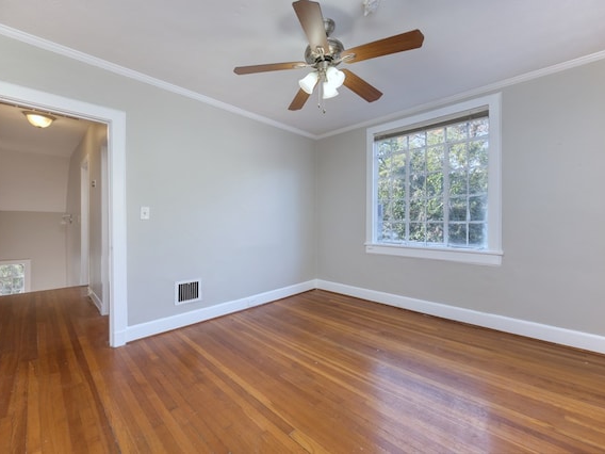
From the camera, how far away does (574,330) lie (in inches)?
99.6

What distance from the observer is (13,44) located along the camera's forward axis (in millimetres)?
1918

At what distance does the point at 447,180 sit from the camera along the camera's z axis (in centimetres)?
323

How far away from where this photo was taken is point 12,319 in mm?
2970

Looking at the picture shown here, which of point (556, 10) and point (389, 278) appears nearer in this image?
point (556, 10)

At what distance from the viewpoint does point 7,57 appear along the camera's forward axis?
1.91 m

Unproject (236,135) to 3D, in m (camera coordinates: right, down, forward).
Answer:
(-0.81, -1.11, 3.35)

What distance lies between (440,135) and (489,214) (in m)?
1.06

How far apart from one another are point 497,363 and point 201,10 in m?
3.32

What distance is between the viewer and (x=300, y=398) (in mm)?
1772

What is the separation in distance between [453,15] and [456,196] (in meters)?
1.83

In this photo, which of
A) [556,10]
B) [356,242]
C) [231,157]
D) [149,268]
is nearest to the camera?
[556,10]

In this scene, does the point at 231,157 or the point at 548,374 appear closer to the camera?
the point at 548,374

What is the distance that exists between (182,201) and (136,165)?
54 cm

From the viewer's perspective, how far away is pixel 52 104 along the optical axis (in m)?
2.07

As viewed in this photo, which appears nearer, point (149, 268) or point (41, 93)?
point (41, 93)

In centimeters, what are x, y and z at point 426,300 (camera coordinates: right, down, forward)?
(147, 87, 337)

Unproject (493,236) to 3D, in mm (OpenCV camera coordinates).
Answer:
(1943, 92, 2901)

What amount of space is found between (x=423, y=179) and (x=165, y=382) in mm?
3328

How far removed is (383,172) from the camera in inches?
151

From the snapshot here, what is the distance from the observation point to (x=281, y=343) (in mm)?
2553

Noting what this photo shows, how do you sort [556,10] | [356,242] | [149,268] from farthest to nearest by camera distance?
[356,242] → [149,268] → [556,10]

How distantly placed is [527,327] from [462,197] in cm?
140
